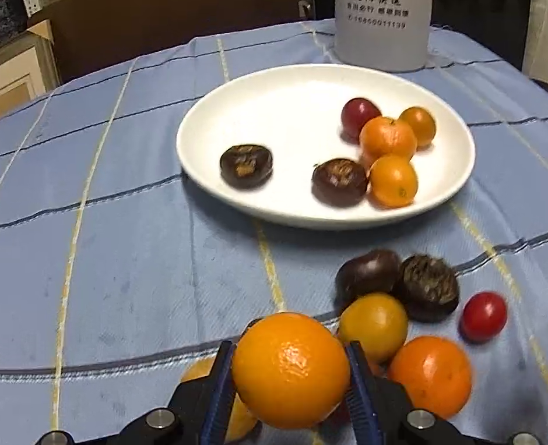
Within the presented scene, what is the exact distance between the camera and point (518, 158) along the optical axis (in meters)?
0.306

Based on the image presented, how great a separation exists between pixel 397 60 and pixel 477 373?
0.416 metres

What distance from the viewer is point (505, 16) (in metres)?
1.132

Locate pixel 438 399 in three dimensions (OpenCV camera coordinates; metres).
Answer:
(0.076, 0.081, 0.138)

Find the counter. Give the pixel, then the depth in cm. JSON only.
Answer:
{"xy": [61, 242], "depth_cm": 27.5}

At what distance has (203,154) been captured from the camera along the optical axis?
30.0cm

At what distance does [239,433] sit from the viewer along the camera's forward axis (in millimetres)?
147

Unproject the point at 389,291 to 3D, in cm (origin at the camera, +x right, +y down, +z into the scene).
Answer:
(6.5, 3.8, 19.3)

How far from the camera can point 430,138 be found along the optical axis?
29.2cm

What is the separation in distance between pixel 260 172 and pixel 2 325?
245 millimetres

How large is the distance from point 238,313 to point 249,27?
1.133 metres

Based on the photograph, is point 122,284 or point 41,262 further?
point 41,262

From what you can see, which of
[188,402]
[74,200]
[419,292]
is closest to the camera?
[188,402]

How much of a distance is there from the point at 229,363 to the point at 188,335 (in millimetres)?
118

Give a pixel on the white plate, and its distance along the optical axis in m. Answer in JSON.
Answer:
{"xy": [294, 114], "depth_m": 0.360}

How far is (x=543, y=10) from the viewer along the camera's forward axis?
39.98 inches

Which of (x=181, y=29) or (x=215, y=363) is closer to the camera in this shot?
(x=215, y=363)

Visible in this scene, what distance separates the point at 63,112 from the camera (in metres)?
0.468

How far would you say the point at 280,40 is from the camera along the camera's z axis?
554 millimetres
